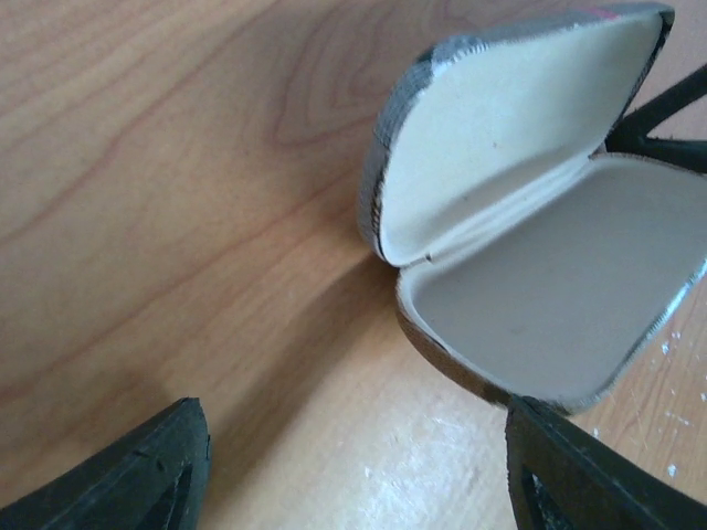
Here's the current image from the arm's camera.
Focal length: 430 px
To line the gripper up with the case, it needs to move 6.1 cm to the right.
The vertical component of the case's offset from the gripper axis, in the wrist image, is 1.9 cm up.
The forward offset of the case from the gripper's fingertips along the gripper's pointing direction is 5.7 cm.
